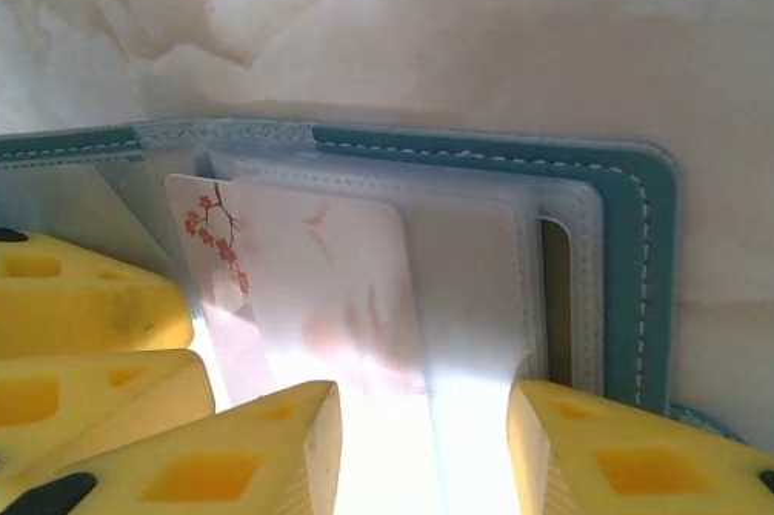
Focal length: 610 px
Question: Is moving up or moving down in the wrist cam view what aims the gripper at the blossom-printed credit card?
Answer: up

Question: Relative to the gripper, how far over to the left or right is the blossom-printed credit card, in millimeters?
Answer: left 23

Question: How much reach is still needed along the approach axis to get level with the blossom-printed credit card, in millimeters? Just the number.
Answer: 21

